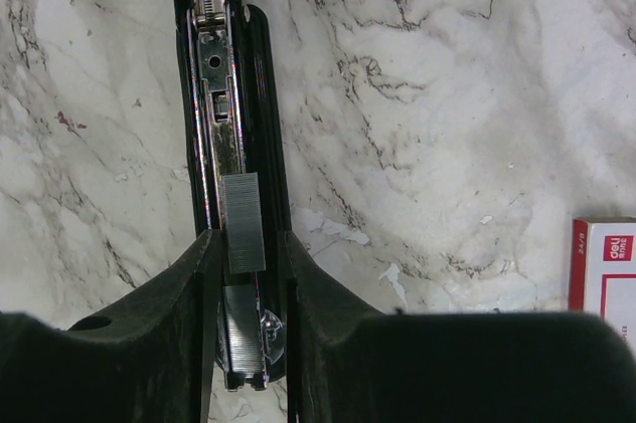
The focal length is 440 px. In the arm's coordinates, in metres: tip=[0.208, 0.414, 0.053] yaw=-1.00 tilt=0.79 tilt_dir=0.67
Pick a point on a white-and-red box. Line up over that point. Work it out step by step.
White-and-red box: pixel (630, 271)
Going straight down, the gripper lands at: (252, 238)
Gap right in the image ≈ 0.141 m
Gap up in the image ≈ -0.018 m
Image right, in the arm's axes = (cos(yaw), sin(yaw)) = (cos(-1.00), sin(-1.00)) = (0.540, -0.841)
Image up, in the arm's axes = (-sin(yaw), cos(yaw)) = (0.841, 0.540)
Move = gap right * image right + gap up * image up = 0.141 * (0.540, -0.841) + (-0.018) * (0.841, 0.540) = (0.061, -0.128) m
New position = tip + move = (0.208, 0.414) + (0.061, -0.128) = (0.269, 0.286) m
Length of the move = sqrt(0.061^2 + (-0.128)^2) = 0.142 m
Lined up before the move (within 0.02 m)? 0.142 >= 0.02, so no
